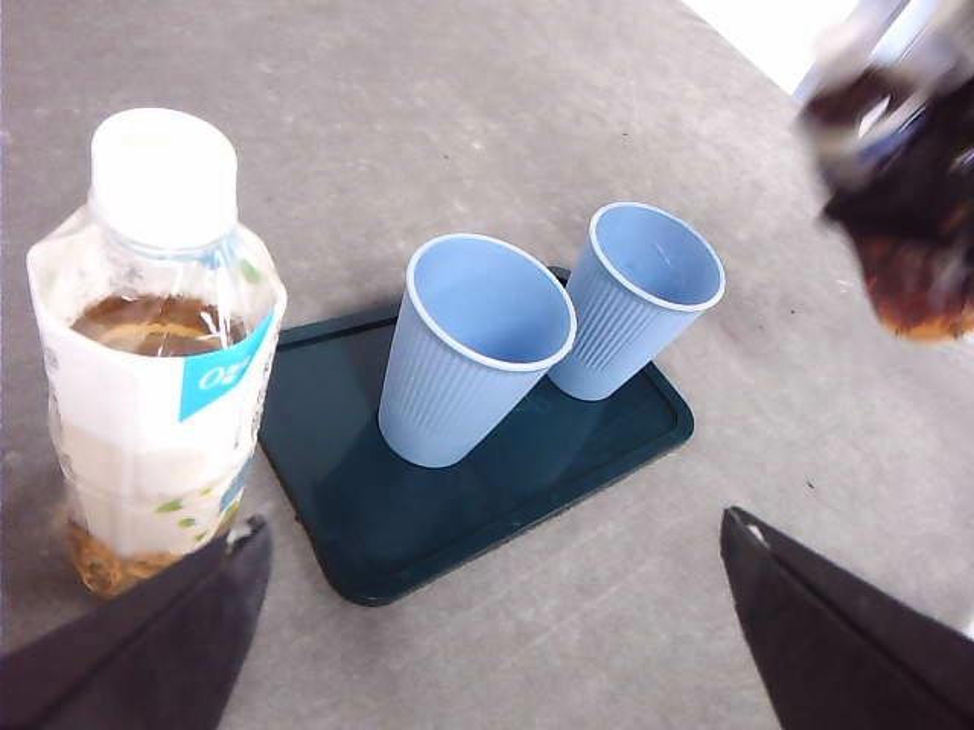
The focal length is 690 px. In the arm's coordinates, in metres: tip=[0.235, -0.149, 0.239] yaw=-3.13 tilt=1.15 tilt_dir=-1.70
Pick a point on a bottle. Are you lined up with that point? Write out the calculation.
Bottle: at (160, 297)
Where the gripper would land if it went straight down: below the picture
Gap right in the picture ≈ -0.080 m
Gap up in the picture ≈ 0.067 m
Picture right, in the arm's axes = (cos(yaw), sin(yaw)) = (cos(-3.13), sin(-3.13)) = (-1.000, -0.012)
Picture up, in the arm's axes = (-sin(yaw), cos(yaw)) = (0.012, -1.000)
Move = gap right × picture right + gap up × picture up = -0.080 × (-1.000, -0.012) + 0.067 × (0.012, -1.000) = (0.081, -0.066) m
New position = tip + move = (0.235, -0.149) + (0.081, -0.066) = (0.316, -0.215) m
Distance to move = √(0.081² + (-0.066)²) = 0.104 m
Lined up (within 0.02 m)? 0.104 ≥ 0.02, so no
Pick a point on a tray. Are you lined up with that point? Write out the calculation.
Tray: at (390, 523)
Where the gripper would land if it went straight down: below the picture
Gap right in the picture ≈ 0.005 m
Gap up in the picture ≈ 0.122 m
Picture right, in the arm's axes = (cos(yaw), sin(yaw)) = (cos(-3.13), sin(-3.13)) = (-1.000, -0.012)
Picture up, in the arm's axes = (-sin(yaw), cos(yaw)) = (0.012, -1.000)
Move = gap right × picture right + gap up × picture up = 0.005 × (-1.000, -0.012) + 0.122 × (0.012, -1.000) = (-0.004, -0.122) m
New position = tip + move = (0.235, -0.149) + (-0.004, -0.122) = (0.231, -0.271) m
Distance to move = √((-0.004)² + (-0.122)²) = 0.122 m
Lined up (within 0.02 m)? 0.122 ≥ 0.02, so no
